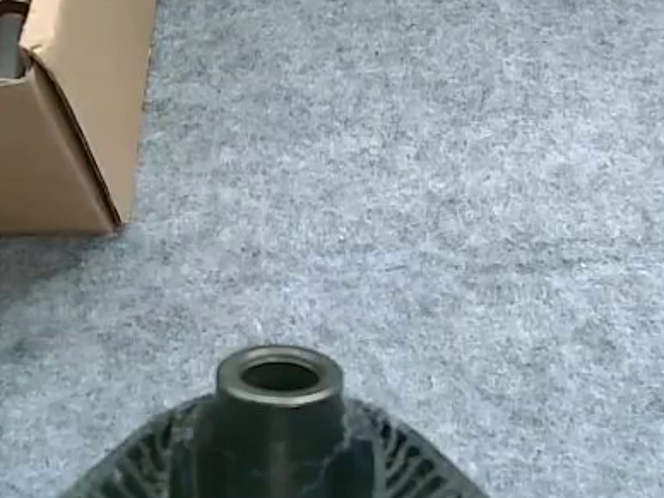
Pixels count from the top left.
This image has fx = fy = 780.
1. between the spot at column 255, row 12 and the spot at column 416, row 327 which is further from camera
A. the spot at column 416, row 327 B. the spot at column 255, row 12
B
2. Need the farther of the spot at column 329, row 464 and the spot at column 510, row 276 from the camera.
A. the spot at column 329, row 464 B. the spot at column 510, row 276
B
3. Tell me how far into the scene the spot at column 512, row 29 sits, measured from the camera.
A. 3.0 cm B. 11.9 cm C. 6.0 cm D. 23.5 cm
D
